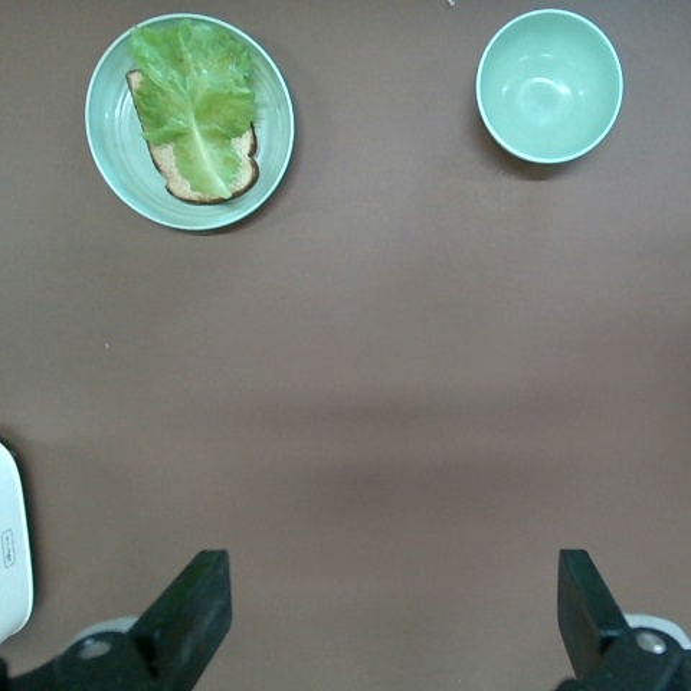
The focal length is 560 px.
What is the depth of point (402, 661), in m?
0.636
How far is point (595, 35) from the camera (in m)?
0.518
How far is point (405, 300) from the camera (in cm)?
58.2
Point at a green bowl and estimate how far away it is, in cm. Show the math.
Position in the image: (549, 71)
Edge pixels: (477, 86), (622, 86)
Size in pixels = 622 - 477 = 145 px
Physical size ~ 13.6 cm
Depth = focal length * physical size / size in pixels = 560 * 13.6 / 145 = 52.5 cm
